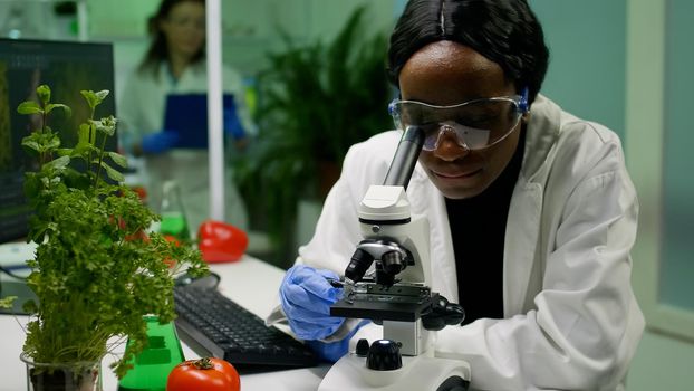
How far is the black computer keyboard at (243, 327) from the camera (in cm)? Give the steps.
Opposite edges: (176, 286), (306, 367)
Physical span: about 25.8 cm
Span in the image = sqrt((306 - 176)^2 + (367 - 286)^2) = 153 px
Focal length: about 820 px
Distance from the camera = focal length * physical span / span in the image = 820 * 25.8 / 153 = 138.3 cm
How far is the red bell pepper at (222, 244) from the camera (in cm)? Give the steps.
Opposite edges: (197, 240), (248, 240)
Physical span: about 13.6 cm
Span in the image = 248 - 197 = 51 px
Distance from the camera = focal length * physical span / span in the image = 820 * 13.6 / 51 = 218.7 cm
